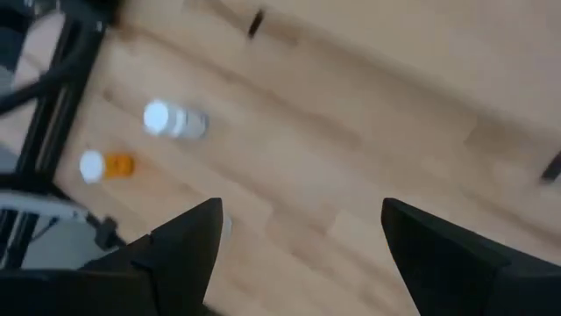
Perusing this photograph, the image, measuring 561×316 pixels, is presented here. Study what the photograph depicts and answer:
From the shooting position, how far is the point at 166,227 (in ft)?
0.257

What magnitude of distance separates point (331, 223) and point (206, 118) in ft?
0.790

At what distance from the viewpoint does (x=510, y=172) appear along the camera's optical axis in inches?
12.41

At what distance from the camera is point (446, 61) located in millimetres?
202

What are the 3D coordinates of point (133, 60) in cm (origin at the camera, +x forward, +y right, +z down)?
(47.7, -24.3, -16.8)

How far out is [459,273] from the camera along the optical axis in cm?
6.7

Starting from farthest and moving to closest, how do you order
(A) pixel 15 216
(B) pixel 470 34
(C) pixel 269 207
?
1. (A) pixel 15 216
2. (C) pixel 269 207
3. (B) pixel 470 34

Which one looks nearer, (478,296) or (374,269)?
(478,296)

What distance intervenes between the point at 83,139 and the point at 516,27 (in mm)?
615

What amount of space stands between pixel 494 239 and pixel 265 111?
32.2 cm

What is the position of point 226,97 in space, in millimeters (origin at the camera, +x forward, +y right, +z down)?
(424, -76, -92)

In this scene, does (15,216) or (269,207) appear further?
(15,216)

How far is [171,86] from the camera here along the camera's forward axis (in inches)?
17.91

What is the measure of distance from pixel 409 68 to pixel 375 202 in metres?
0.195

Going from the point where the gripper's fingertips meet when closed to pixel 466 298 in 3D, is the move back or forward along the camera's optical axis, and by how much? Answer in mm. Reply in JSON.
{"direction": "back", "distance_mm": 44}

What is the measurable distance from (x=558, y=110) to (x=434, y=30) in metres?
0.095

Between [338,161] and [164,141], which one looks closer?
[338,161]

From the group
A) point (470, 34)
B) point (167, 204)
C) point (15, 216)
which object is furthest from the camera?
point (15, 216)

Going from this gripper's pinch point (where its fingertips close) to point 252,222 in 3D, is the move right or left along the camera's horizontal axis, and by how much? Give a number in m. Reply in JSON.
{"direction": "left", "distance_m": 0.047}

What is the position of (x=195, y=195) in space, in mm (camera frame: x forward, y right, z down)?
(444, -128, 55)

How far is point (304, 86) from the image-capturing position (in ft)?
1.268

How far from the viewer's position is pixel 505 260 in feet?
0.198

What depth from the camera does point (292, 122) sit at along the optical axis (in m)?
0.393

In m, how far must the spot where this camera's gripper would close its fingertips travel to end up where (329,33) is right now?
0.174

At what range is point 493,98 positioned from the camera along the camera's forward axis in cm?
19.4

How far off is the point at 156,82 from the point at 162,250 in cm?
45.8

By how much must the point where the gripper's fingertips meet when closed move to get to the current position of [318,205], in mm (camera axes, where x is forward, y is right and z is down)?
(274, 44, 43)
